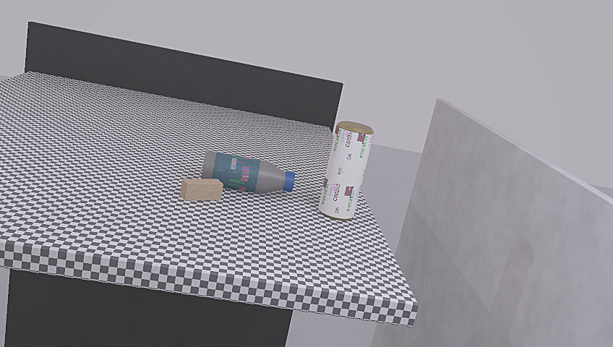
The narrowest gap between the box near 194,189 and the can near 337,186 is 0.141m.
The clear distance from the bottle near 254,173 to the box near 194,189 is 0.019m.
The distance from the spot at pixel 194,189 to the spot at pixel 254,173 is 0.099m.
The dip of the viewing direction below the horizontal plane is 16 degrees.
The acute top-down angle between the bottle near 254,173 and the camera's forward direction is 82 degrees.
